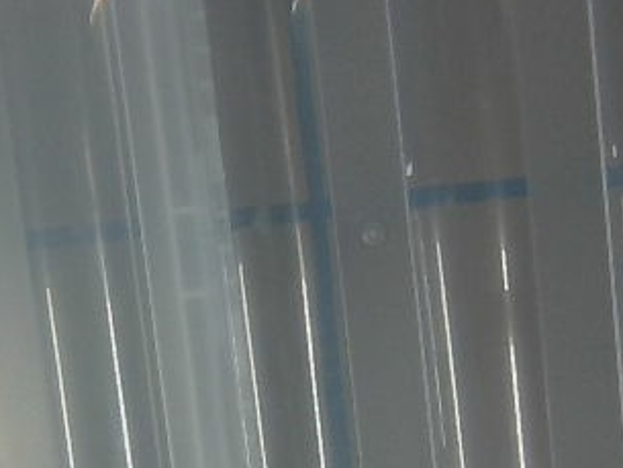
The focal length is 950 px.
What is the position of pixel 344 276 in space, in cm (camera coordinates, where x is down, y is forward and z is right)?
(2.2, 48.7, 1.7)

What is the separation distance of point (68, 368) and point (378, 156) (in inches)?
7.55

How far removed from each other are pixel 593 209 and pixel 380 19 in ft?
0.47

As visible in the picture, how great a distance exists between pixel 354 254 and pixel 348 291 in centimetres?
1.9

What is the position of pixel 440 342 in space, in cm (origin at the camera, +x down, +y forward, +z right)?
(5.6, 49.0, 6.6)

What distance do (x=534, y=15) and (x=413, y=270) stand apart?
0.14m

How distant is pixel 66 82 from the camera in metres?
0.48

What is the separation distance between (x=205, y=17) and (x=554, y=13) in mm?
173

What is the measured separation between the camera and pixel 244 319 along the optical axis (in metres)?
0.48

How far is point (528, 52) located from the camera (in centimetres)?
49.0

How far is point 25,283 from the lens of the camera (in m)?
0.48

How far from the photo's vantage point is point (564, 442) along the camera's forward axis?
494 millimetres

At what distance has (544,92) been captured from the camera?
491 mm

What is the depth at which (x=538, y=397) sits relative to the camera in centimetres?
49.3

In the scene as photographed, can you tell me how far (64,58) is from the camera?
0.48m

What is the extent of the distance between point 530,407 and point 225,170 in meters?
0.20

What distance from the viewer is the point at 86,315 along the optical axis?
18.85 inches

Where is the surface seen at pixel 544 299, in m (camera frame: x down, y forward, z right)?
(0.034, 0.492, 0.119)
